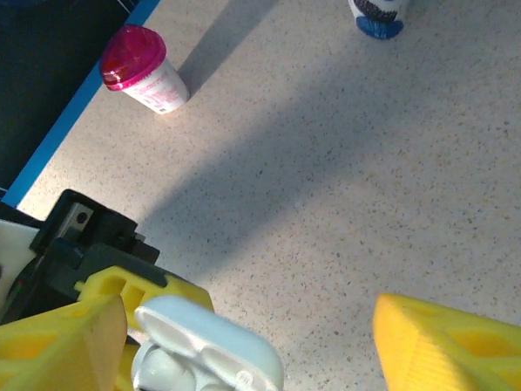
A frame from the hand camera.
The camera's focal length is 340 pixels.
### If the pink cup @ 142,69 is pushed straight away from the blue cup @ 377,3, which way does the pink cup @ 142,69 slide in the image, right or left?
[1] left
[2] right
1

### Which thirds line could the pink cup @ 142,69 reach without crossing the centre of the frame: left or right?
[1] left
[2] right
1

### Cropping away the half of the image with the blue cup @ 377,3, which half would be kept, left or right?
[1] left
[2] right
1

